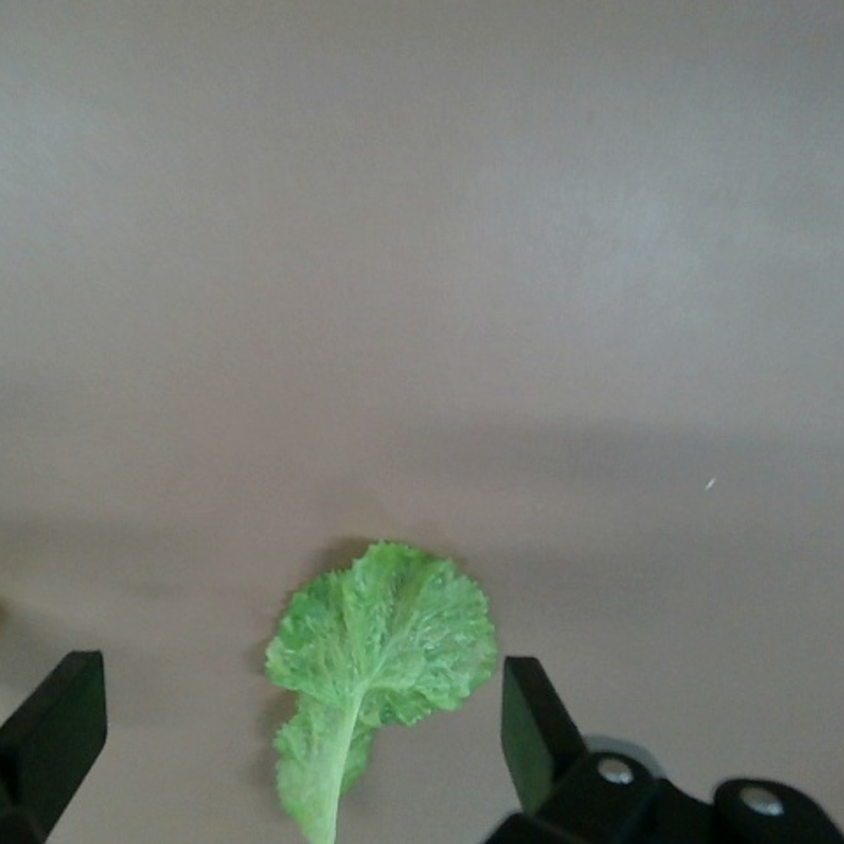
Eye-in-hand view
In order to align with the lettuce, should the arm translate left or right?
For the lettuce, it's right.
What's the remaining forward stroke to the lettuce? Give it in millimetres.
Estimated 186 millimeters.
